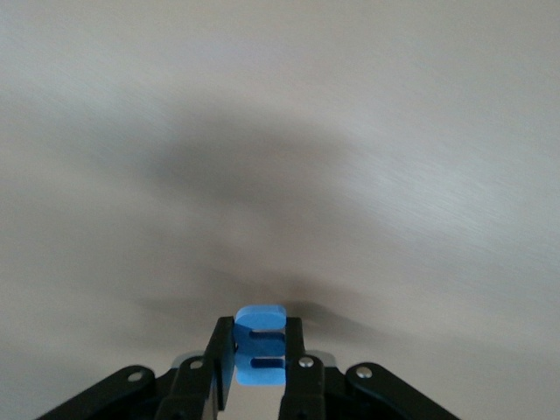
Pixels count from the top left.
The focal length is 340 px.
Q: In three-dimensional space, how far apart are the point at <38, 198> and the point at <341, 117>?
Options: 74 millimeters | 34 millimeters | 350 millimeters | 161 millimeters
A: 161 millimeters
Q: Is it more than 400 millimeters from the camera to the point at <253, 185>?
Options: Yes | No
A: No
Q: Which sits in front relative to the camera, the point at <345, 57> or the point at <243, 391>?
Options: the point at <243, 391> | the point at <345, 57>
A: the point at <345, 57>
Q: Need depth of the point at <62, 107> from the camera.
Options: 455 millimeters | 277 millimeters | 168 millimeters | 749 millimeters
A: 168 millimeters
